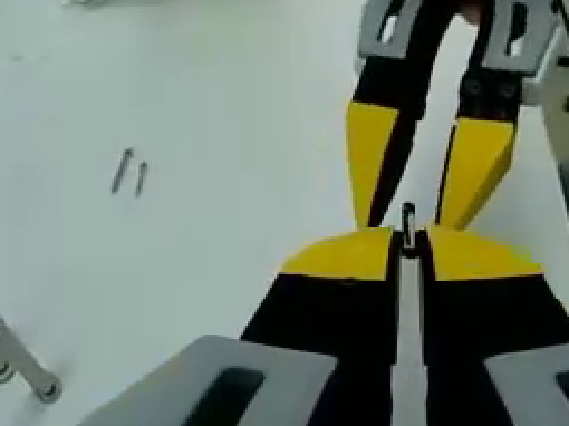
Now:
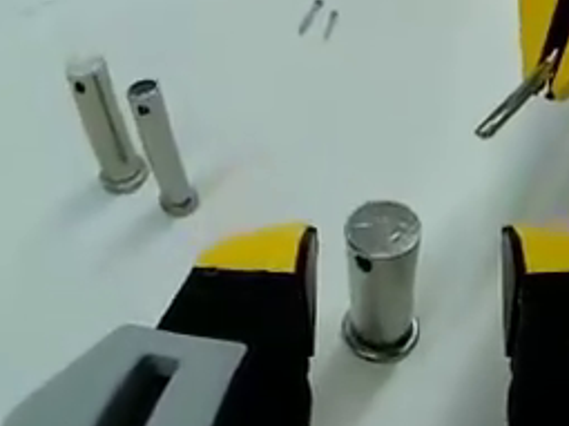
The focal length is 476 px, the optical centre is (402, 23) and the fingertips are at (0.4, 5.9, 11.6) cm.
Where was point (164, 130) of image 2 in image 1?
[12, 348]
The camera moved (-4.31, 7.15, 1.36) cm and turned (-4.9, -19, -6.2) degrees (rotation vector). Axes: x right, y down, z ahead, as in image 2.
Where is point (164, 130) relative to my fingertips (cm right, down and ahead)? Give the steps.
Same point in image 1: (12, 348)
Lens distortion: too large to triangulate
Depth by eye ≈ 16.3 cm
Right of the camera ≈ -9.2 cm
Down from the camera ≈ 4.1 cm
Offset = (right, down, depth) − fingertips = (-9.2, 4.1, 16.3) − (0.4, 5.9, 11.6) = (-9.6, -1.8, 4.7) cm
If I closed now, would that point be between the fingertips? no
